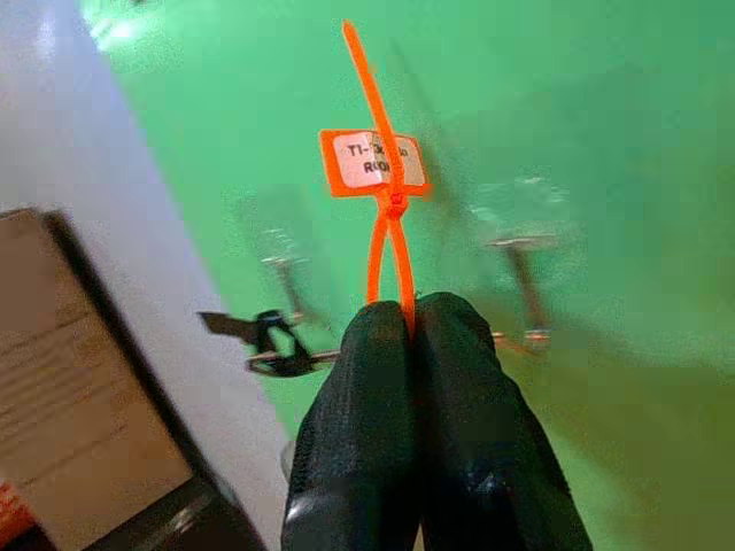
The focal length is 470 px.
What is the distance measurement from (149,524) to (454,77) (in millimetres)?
672

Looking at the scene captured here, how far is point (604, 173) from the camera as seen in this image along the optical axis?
78 millimetres

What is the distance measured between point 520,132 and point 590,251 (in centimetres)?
2.6

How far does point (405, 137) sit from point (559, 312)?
5.2 centimetres

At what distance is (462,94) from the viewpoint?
0.092 meters

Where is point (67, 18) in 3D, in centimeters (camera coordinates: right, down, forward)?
(-15.8, -13.4, 24.4)

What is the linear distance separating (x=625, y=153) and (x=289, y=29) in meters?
0.087

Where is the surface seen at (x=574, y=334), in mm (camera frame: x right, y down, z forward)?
(44, 13, 98)

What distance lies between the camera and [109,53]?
0.726ft

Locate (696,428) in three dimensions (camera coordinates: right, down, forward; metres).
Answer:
(0.063, 0.030, 0.088)

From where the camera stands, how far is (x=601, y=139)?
7.6 cm

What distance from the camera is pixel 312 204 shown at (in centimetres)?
15.0

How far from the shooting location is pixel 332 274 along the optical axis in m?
0.161

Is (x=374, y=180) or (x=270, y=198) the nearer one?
(x=374, y=180)

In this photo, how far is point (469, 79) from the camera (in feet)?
0.292

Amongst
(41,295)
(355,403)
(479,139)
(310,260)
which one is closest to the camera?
(355,403)

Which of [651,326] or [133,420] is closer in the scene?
[651,326]

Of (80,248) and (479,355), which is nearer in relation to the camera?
(479,355)

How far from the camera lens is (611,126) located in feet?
0.243

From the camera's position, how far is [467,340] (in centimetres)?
8.4

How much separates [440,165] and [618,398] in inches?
2.49

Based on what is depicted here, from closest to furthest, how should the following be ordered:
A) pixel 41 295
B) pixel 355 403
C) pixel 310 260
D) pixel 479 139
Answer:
pixel 355 403 → pixel 479 139 → pixel 310 260 → pixel 41 295
